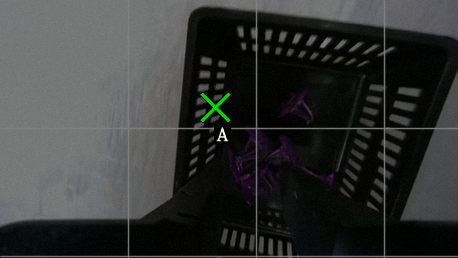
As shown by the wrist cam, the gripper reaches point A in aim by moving up.
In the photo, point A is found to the left of the gripper.
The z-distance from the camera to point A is 15 cm.
